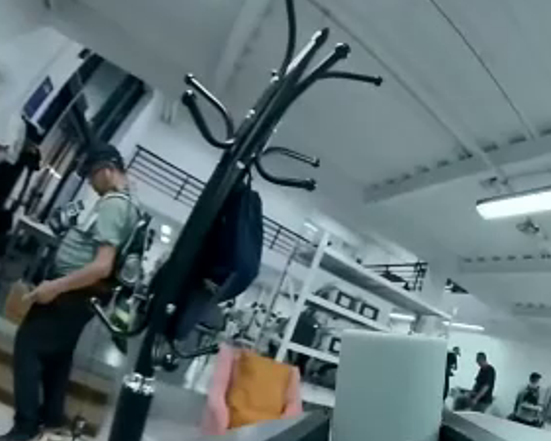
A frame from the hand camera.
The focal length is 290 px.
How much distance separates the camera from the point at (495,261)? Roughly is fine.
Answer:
3.2 m
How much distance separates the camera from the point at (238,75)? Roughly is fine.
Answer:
2.7 m
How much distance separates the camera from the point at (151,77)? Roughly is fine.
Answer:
2.9 m
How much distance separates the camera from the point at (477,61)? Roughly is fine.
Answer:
1.4 m
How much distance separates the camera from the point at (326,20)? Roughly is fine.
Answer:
1.8 m
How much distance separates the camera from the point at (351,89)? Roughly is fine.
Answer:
2.2 m
